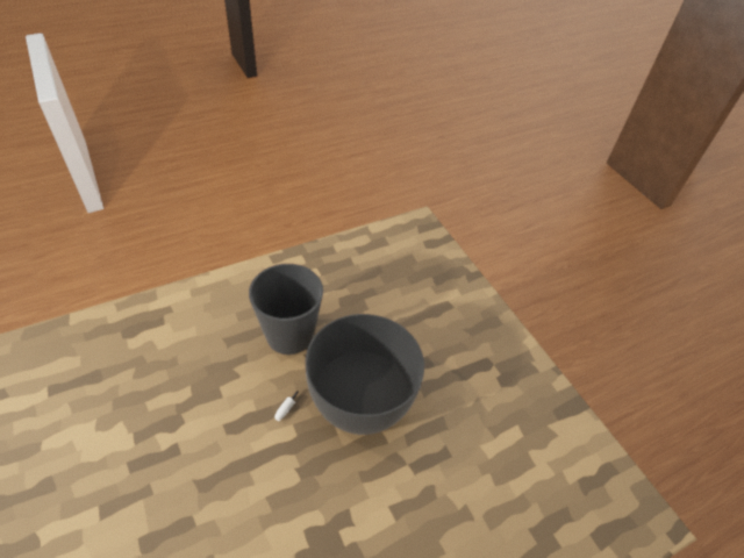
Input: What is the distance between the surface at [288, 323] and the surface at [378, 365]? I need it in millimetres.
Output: 132
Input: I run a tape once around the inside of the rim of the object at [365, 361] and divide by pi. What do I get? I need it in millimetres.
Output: 128
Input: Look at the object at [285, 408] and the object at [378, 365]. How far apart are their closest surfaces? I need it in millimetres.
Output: 17
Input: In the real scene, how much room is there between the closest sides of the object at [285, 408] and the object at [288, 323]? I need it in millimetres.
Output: 52
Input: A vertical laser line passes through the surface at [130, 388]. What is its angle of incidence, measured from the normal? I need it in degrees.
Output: 0
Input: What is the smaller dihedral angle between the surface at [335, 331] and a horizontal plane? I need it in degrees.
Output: 86
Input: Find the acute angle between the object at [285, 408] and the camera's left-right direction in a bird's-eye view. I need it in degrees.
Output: 61
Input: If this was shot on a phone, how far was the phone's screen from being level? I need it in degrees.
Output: 41
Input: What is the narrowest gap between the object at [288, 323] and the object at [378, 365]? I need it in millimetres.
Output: 16
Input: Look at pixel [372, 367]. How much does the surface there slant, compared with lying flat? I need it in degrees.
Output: 0
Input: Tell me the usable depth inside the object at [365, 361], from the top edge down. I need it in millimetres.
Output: 63
